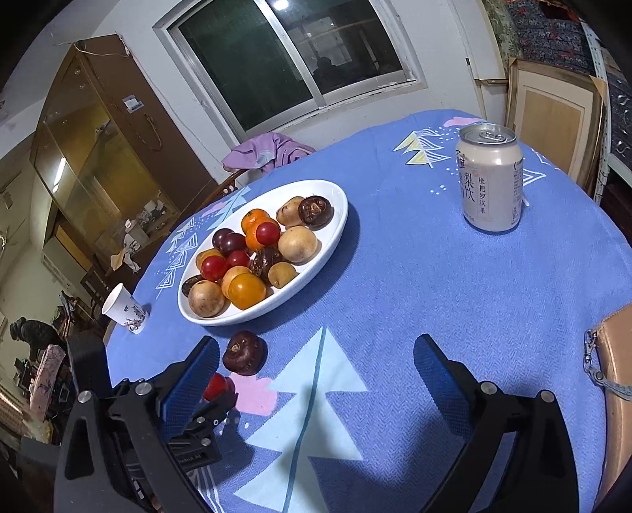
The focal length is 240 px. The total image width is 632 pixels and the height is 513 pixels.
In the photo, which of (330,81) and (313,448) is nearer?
(313,448)

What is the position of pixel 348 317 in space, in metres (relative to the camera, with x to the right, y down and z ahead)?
(0.026, 0.041, 0.205)

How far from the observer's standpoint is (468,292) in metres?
0.17

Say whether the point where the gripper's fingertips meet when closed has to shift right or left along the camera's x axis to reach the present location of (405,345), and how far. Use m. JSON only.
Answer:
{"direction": "right", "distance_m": 0.063}

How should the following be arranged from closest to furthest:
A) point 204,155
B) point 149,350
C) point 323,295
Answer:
point 323,295 < point 149,350 < point 204,155

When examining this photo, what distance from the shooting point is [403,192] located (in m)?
0.29

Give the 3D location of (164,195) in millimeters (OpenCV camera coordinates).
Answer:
(-802, -384, 1048)

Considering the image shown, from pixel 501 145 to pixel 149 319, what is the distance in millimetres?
562

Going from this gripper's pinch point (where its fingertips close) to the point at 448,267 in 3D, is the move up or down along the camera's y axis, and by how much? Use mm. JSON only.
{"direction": "up", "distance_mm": 38}

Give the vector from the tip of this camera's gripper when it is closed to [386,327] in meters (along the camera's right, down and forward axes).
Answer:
(0.052, 0.009, 0.053)

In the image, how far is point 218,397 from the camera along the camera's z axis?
176 millimetres

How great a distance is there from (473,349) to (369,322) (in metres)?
0.09

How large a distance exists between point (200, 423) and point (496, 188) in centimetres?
29.7

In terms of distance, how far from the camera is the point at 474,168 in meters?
0.15

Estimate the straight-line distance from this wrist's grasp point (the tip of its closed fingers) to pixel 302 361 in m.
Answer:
0.08

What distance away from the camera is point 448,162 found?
0.940ft

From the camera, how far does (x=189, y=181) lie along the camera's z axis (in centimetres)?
120.5

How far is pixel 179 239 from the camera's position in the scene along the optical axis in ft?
1.86

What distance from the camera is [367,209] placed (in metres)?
0.29

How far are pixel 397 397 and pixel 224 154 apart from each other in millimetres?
1531

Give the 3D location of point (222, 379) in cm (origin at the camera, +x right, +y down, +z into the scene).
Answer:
(-8.7, 10.1, 19.6)

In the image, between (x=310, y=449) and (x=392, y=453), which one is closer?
(x=392, y=453)

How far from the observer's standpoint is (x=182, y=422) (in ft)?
0.22

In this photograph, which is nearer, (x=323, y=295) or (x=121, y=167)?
(x=323, y=295)

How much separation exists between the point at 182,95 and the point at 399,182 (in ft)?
4.74

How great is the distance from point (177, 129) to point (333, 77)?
3.190 feet

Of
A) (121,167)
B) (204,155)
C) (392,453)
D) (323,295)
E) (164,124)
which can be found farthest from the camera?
(204,155)
